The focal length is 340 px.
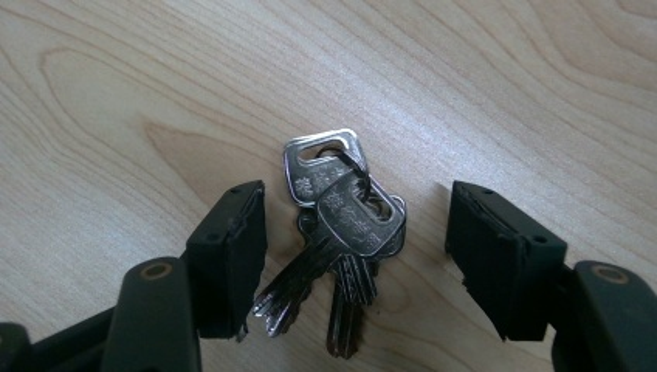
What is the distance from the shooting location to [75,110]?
0.11 m

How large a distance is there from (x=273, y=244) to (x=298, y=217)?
1.2 centimetres

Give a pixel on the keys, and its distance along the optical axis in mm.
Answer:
[341,233], 102 mm

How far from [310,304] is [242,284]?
0.04 meters

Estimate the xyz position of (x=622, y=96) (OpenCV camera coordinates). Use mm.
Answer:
(95, -29, 108)

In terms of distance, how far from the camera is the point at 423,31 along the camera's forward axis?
4.26 inches

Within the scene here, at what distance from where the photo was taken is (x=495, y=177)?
0.11m

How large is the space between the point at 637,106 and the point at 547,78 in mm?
30

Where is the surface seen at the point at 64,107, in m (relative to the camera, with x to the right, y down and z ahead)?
(-0.086, -0.025, 0.109)

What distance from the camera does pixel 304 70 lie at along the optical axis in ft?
0.35

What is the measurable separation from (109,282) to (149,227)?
0.87 inches

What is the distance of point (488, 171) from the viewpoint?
107 mm

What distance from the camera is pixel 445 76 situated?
0.354 ft

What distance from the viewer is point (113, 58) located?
0.357 feet

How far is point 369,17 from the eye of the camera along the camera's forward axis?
0.11 m
